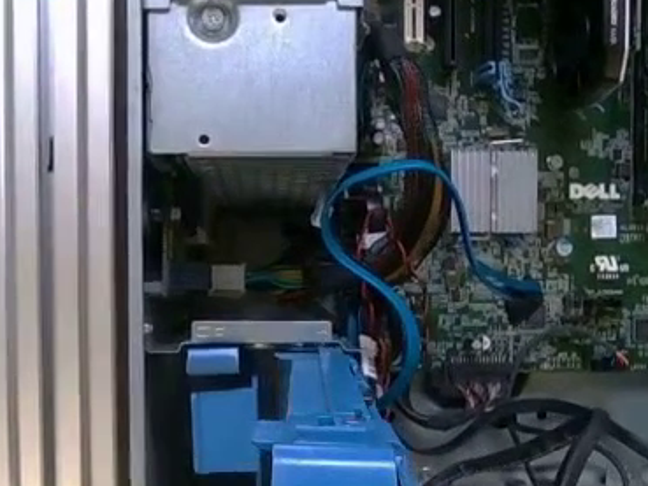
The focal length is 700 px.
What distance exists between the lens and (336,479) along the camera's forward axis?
0.111 meters

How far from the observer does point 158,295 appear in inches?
8.89

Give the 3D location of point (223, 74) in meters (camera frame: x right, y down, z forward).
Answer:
(-0.030, -0.050, 0.211)

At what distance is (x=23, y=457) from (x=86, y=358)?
0.205 feet

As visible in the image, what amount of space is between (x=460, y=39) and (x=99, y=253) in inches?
8.49

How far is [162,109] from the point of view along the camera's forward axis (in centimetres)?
20.8

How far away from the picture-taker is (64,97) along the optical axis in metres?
0.368

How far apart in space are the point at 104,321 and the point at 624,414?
28.4 cm

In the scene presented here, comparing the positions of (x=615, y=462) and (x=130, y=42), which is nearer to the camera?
(x=130, y=42)

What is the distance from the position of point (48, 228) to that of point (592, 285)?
286 mm

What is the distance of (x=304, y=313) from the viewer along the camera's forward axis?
0.299m

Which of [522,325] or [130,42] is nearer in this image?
[130,42]

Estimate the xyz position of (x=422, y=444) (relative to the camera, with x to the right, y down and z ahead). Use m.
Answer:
(0.051, 0.105, 0.358)

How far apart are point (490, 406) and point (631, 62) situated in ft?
0.621

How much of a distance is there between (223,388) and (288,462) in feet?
0.340

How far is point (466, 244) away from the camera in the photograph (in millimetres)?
352

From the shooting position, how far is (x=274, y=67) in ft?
0.699

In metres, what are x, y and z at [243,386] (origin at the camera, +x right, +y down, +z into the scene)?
(-0.025, 0.045, 0.215)

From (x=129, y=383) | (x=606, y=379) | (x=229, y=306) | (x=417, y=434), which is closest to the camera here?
(x=129, y=383)

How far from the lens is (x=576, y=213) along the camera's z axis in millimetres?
372

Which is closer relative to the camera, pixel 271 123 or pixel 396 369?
pixel 271 123

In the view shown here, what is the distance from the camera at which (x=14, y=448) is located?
0.346 m

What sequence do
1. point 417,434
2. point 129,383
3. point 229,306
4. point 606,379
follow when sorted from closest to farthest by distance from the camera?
point 129,383 → point 229,306 → point 417,434 → point 606,379
